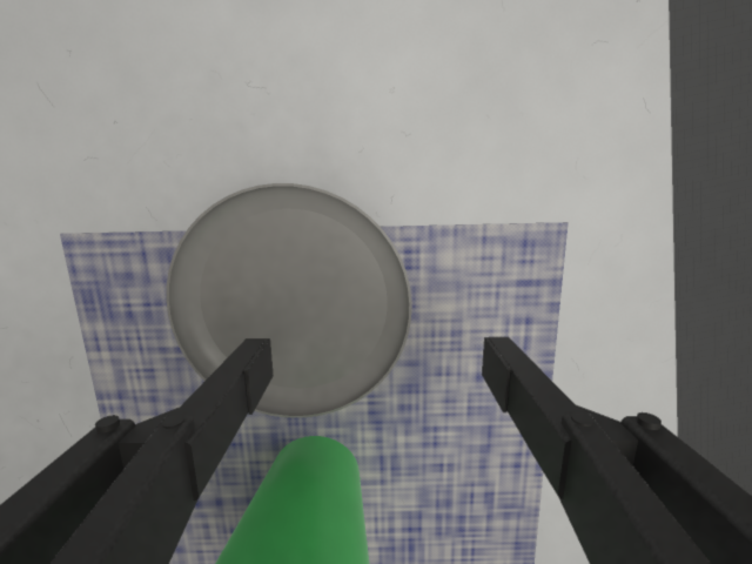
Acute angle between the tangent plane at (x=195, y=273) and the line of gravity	67 deg
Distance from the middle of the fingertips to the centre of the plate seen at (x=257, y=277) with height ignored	4.9 centimetres
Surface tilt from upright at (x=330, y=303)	90 deg
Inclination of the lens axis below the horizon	76 deg
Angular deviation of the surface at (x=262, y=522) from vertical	8 deg
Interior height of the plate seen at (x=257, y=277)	1.1 centimetres
